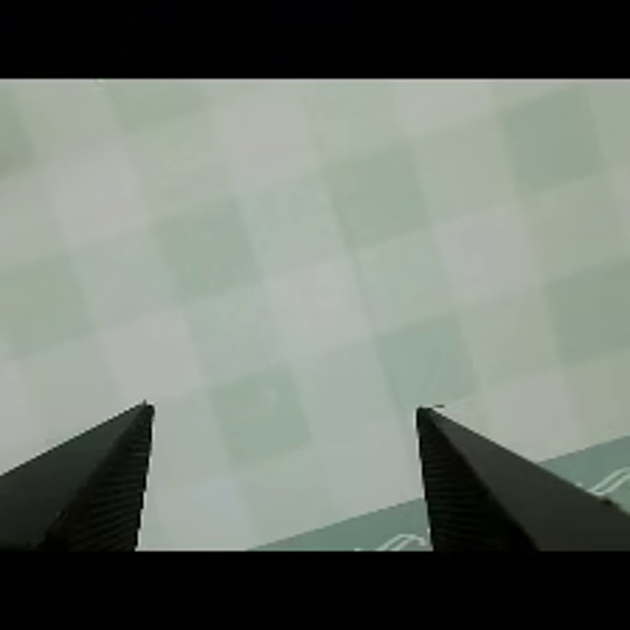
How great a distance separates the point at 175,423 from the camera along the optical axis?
11.94 inches

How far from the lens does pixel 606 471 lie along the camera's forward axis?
1.002 ft

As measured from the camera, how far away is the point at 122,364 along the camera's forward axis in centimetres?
30.0

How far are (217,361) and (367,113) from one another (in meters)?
0.125

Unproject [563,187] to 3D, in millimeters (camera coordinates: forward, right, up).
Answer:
(291, 116, 60)

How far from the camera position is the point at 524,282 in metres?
0.296

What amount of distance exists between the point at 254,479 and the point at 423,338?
0.099 metres

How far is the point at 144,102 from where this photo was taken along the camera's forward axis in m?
0.287

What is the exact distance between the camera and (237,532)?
0.309 metres

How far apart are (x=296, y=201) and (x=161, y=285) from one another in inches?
2.74

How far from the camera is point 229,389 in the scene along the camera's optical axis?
30.1 centimetres

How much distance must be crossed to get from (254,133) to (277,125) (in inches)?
0.40

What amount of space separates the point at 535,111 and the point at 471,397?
12.7 centimetres

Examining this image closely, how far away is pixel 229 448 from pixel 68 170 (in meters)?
0.141

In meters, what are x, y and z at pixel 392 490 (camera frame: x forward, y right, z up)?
(0.307, 0.045, -0.075)

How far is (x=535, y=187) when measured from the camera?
0.291 metres

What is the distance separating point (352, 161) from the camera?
29.0cm

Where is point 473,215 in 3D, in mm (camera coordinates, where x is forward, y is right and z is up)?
(292, 78, 48)
